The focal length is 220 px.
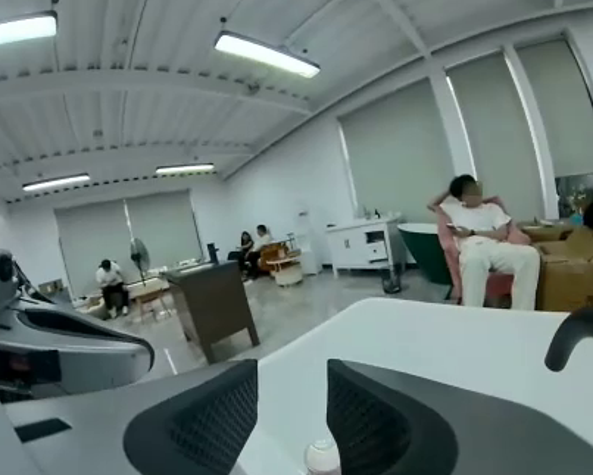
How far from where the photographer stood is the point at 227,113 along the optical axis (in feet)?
10.568

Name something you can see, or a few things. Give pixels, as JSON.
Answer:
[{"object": "bottle", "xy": [322, 472]}]

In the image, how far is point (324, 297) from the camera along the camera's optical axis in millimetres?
2610

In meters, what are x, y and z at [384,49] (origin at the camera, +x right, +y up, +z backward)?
(1.070, 2.345, -2.197)

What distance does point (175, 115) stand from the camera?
2.831 m

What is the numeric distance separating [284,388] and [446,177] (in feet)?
9.696

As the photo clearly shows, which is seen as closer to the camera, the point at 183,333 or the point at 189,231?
the point at 183,333

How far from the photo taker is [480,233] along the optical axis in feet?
4.534

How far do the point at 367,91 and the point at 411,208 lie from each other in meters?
1.831

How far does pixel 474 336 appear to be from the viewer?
50.8cm

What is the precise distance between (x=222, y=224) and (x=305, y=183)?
2.424 metres

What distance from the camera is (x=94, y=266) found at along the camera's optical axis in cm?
394.4

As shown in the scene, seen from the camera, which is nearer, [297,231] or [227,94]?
[227,94]

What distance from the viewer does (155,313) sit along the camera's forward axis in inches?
127.90

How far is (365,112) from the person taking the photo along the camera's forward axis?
120.89 inches

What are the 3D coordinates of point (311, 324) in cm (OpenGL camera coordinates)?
(13.6, -81.1, -198.4)

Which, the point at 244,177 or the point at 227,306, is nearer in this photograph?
the point at 227,306

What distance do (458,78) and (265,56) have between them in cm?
232.8
